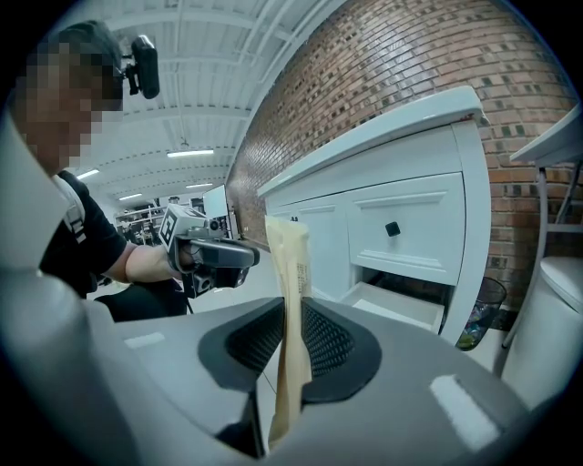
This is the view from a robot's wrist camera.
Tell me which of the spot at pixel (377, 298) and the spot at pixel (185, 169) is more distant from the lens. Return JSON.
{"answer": "spot at pixel (185, 169)"}
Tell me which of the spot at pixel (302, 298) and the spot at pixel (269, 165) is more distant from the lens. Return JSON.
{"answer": "spot at pixel (269, 165)"}
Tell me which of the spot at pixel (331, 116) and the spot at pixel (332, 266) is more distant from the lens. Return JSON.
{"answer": "spot at pixel (331, 116)"}
